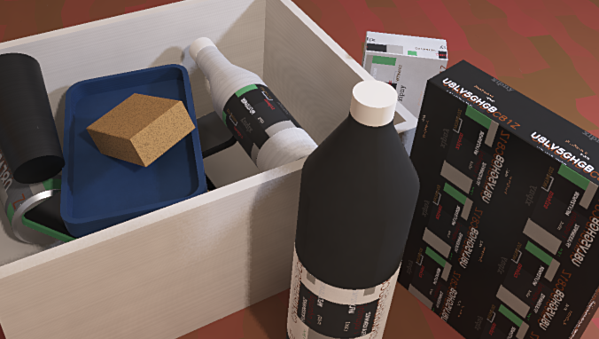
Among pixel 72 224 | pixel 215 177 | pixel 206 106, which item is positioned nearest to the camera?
pixel 72 224

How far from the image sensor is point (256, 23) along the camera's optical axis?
2.861 ft

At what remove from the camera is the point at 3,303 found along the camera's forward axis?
534 millimetres

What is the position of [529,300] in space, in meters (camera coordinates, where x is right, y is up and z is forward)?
(0.198, -0.112, 0.614)

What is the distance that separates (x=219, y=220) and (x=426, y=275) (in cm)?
22.8

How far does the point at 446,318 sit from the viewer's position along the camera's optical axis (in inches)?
28.16

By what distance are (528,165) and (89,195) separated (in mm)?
399

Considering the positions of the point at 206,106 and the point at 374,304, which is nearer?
the point at 374,304

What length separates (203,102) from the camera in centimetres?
90.9

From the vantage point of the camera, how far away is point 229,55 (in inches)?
34.70

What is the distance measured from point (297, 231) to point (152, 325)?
187 mm

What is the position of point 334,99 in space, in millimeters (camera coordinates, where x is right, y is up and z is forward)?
(39, 77, 787)

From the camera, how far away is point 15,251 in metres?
0.744

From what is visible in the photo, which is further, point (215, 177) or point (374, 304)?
point (215, 177)

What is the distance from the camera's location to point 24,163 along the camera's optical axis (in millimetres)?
645

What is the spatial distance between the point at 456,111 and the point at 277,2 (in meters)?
0.331

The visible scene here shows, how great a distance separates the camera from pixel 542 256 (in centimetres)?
57.9
